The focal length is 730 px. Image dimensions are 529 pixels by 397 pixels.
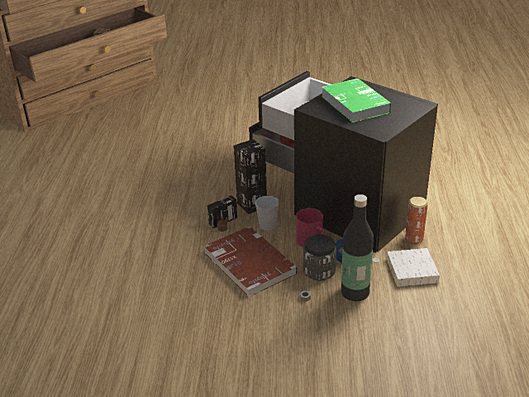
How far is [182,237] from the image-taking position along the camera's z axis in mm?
2141

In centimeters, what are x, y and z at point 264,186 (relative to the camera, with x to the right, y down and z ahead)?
(-0.1, -3.6, 220.7)

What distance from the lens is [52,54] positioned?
8.150 ft

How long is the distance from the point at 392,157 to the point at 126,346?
32.79 inches

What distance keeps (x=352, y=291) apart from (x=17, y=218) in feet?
3.511

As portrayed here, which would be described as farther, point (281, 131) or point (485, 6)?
point (485, 6)

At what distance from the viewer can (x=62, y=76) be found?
2.697 meters

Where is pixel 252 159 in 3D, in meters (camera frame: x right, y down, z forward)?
(-0.035, -0.115, 2.130)

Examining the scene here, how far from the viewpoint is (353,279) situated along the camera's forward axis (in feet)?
6.089

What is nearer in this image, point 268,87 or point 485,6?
point 268,87

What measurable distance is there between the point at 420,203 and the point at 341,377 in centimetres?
58.0

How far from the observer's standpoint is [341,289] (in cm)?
191.2

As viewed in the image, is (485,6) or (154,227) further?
(485,6)

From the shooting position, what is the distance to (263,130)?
2239mm

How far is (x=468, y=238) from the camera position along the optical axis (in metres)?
2.100

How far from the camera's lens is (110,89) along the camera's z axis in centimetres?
286.8

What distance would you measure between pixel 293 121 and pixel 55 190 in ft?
2.752
